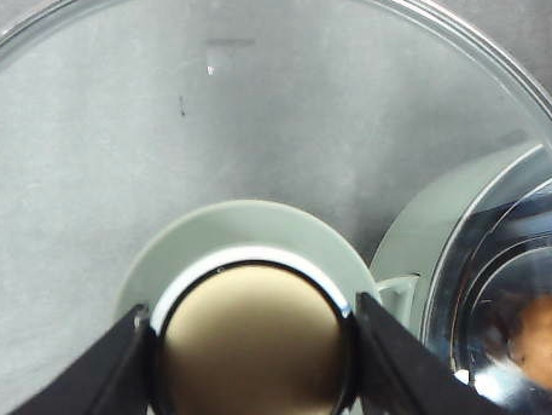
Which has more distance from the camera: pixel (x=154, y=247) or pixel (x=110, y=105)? pixel (x=110, y=105)
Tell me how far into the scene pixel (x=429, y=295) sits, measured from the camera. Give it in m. 0.268 m
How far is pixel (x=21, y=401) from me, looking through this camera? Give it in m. 0.368 m
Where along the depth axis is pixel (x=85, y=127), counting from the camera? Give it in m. 0.393 m
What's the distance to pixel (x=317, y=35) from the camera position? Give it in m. 0.409 m
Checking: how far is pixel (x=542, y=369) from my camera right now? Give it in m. 0.306 m
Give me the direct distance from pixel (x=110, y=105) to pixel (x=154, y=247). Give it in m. 0.306 m
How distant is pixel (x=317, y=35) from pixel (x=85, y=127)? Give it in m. 0.185 m
